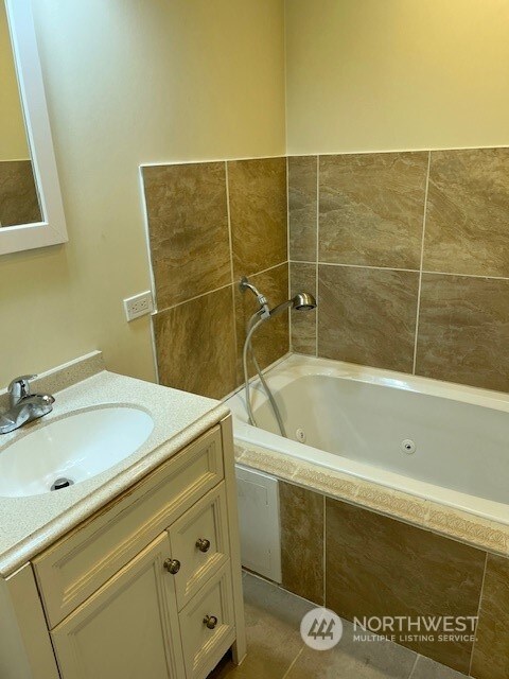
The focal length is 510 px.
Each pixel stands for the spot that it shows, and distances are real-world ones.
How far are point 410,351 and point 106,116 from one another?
151 centimetres

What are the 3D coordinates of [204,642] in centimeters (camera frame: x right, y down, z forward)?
(-14, 82, 138)

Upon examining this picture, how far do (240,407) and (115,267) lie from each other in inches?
31.7

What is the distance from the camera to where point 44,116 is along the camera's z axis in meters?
1.26

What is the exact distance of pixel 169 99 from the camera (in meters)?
1.62

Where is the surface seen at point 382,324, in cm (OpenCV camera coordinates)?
(56, -7, 224)

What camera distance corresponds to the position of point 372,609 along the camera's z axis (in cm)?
161

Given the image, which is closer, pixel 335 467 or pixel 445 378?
pixel 335 467

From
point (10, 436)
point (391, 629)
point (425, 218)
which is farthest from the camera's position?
point (425, 218)

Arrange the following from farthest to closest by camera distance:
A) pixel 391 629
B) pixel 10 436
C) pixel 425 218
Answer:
pixel 425 218
pixel 391 629
pixel 10 436

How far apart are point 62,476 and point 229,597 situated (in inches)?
23.3

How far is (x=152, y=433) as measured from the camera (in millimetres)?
1177

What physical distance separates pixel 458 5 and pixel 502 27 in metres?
0.17

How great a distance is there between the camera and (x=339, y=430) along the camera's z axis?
2352 mm

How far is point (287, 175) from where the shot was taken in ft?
7.40

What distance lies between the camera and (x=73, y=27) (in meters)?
1.30

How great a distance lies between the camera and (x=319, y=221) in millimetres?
2248

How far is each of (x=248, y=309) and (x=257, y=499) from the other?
796 millimetres

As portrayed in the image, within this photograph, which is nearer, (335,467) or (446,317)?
(335,467)

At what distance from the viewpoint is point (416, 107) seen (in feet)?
6.29

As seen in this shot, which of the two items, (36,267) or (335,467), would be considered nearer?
(36,267)

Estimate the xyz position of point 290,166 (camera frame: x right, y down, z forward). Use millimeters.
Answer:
(156, -763, 2242)

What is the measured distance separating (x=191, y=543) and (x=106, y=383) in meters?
0.51
